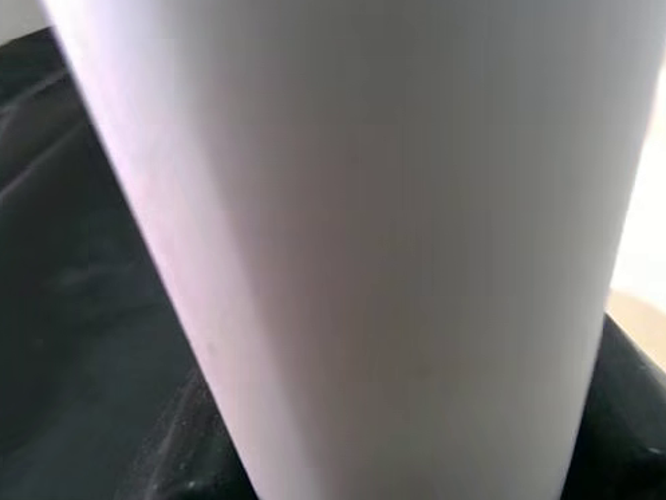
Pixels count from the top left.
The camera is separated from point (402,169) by 4 cm.
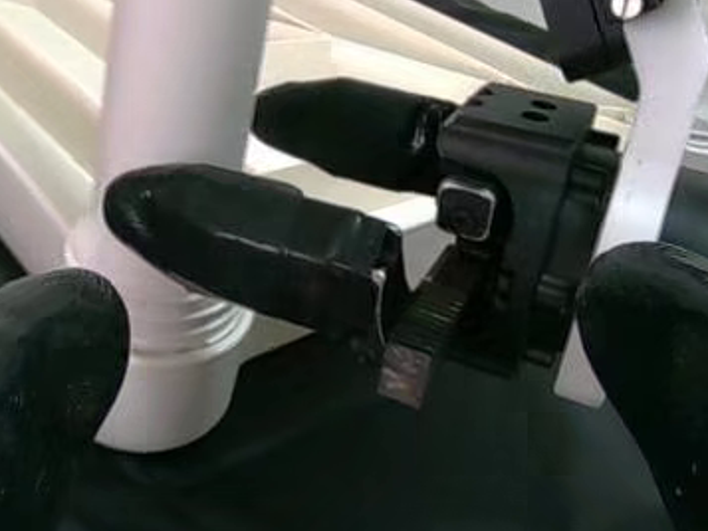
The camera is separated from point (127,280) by 19 cm.
